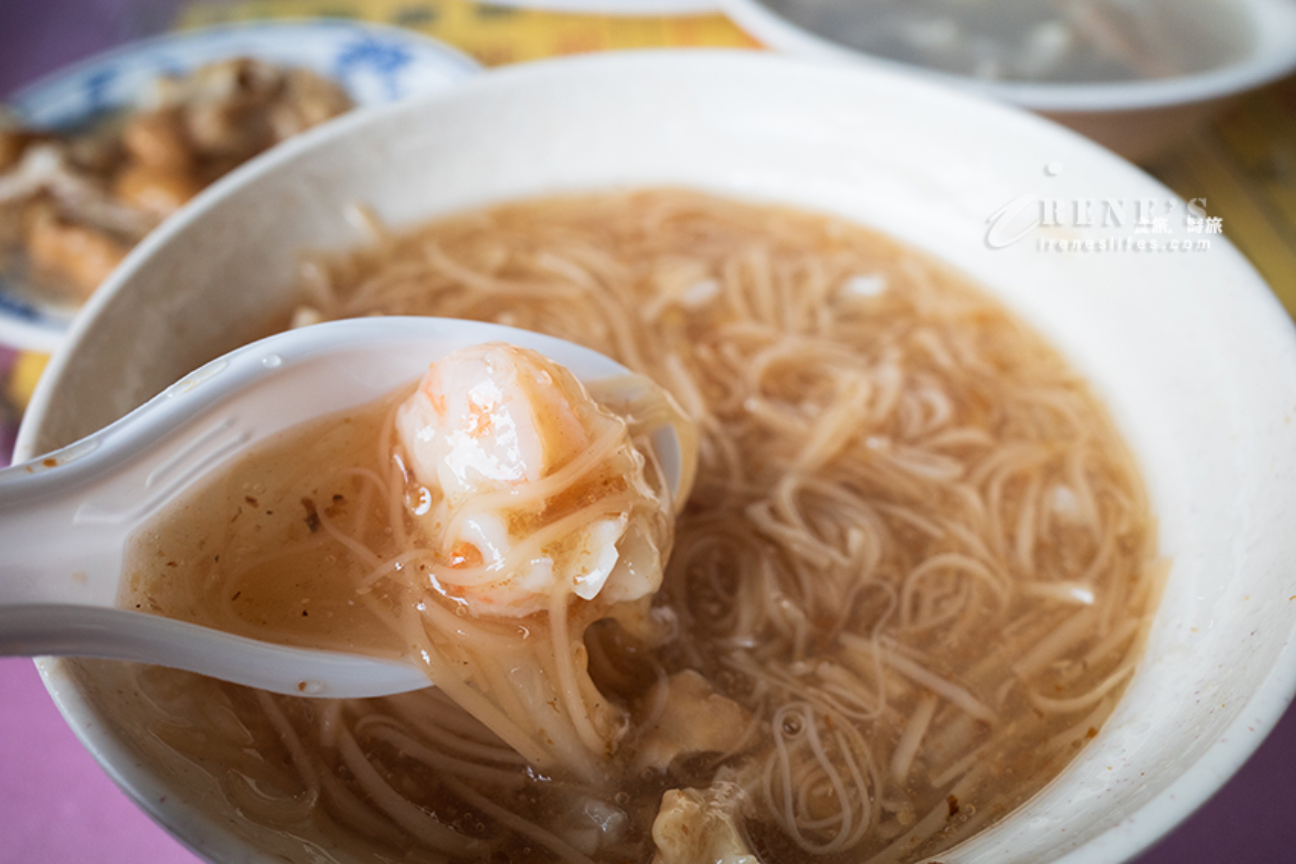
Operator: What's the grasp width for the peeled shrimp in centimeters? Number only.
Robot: 2.6
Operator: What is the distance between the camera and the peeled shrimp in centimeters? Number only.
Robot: 12.2
